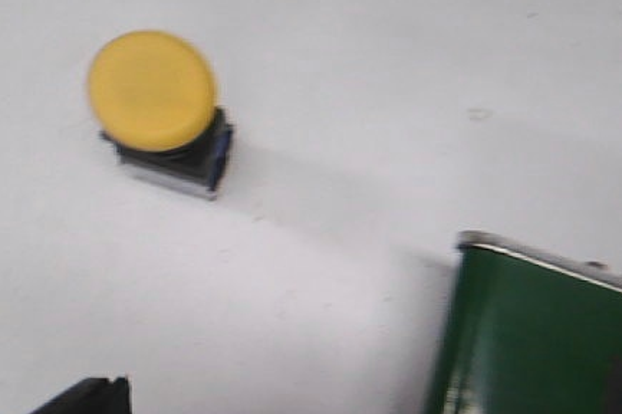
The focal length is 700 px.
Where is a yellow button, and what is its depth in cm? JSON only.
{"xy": [151, 81], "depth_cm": 21.4}
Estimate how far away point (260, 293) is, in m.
0.279
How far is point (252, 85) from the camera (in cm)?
29.4
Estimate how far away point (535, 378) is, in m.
0.219
